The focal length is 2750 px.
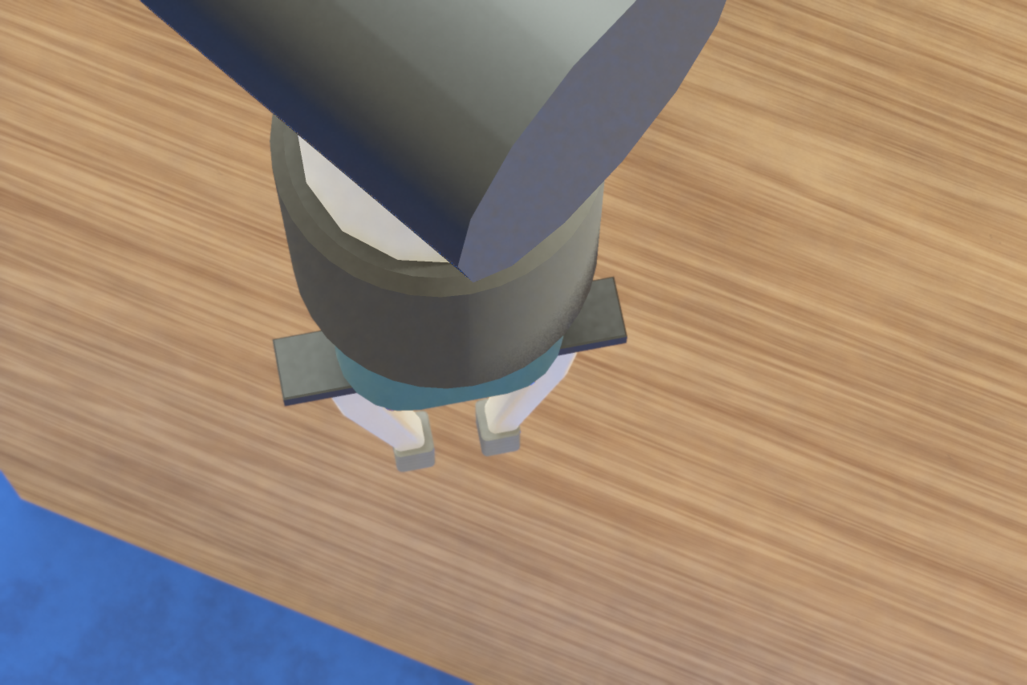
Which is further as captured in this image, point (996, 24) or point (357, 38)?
point (996, 24)

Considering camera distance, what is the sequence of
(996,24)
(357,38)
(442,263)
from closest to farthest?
(357,38) < (442,263) < (996,24)

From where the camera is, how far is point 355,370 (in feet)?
2.159

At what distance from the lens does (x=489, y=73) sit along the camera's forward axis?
45.4 centimetres

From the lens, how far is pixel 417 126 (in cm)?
46.2

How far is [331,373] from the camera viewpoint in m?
0.680

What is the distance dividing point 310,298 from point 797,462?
432mm

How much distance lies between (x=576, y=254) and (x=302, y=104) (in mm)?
110

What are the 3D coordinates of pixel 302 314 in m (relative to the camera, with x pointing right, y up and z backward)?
(-0.084, 0.011, -1.086)

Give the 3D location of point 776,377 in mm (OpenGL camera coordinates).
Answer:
(88, -12, -921)

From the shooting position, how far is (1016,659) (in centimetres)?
113.7

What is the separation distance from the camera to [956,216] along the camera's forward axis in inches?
28.91

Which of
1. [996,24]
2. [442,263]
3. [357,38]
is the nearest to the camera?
[357,38]

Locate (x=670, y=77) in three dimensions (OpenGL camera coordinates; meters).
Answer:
(0.029, 0.049, -0.508)

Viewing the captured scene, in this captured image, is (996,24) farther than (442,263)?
Yes

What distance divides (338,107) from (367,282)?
0.293 feet

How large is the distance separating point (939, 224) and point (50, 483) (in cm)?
101.2

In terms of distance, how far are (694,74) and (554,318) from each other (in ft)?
0.468

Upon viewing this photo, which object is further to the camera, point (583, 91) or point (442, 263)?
point (442, 263)

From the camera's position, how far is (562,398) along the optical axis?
1.048 m

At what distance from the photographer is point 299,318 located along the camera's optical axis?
3.583 feet

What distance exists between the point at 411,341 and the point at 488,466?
2.017 feet

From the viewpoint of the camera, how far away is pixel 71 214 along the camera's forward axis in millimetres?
1086
